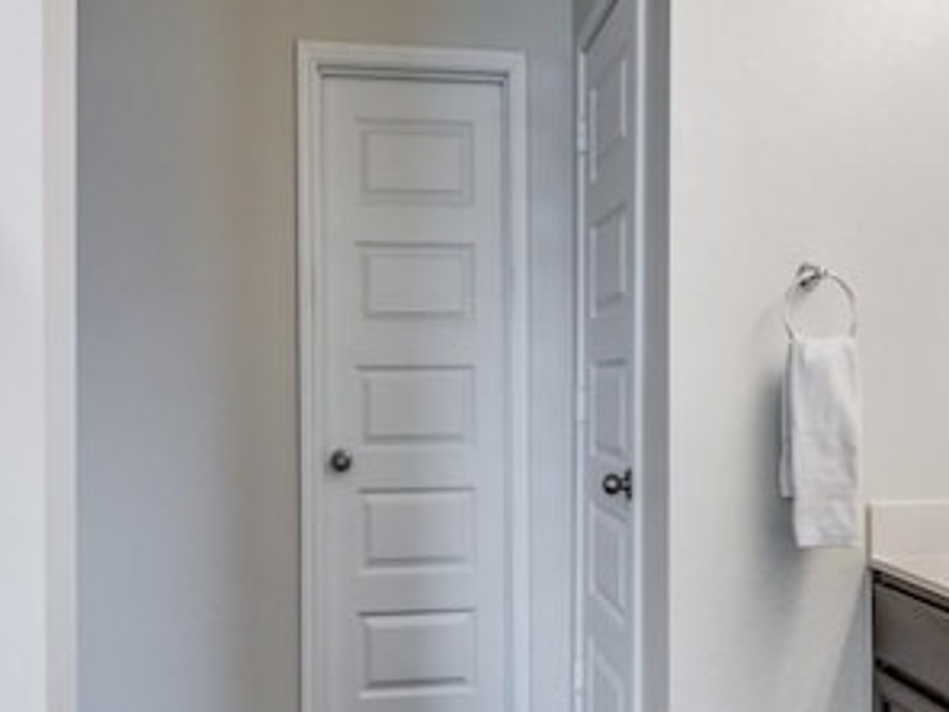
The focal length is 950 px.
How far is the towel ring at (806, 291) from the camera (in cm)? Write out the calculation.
Edge pixels: (802, 262), (802, 335)
Real size ≈ 13.7 cm
Size in the image = 335 - 262 = 73 px
Distance from the camera = focal length · real size / size in the image = 950 · 13.7 / 73 = 178.3 cm
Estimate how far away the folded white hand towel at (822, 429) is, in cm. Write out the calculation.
Edge pixels: (822, 336), (822, 548)
Real size ≈ 37.5 cm
Size in the image = 548 - 336 = 212 px
Distance from the camera = focal length · real size / size in the image = 950 · 37.5 / 212 = 168.0 cm
